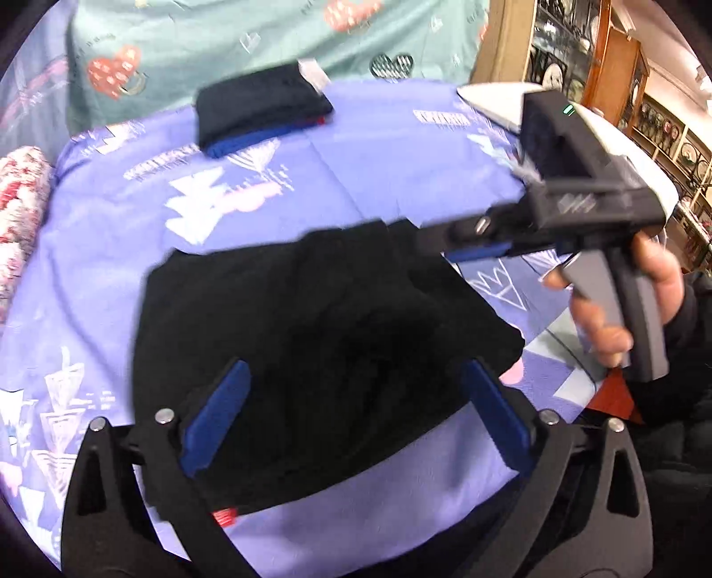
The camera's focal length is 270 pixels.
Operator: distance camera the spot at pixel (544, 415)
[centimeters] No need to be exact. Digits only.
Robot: 6
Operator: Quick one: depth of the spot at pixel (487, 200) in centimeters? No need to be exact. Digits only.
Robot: 38
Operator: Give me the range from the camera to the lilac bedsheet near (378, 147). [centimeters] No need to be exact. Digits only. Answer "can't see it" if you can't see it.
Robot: 43
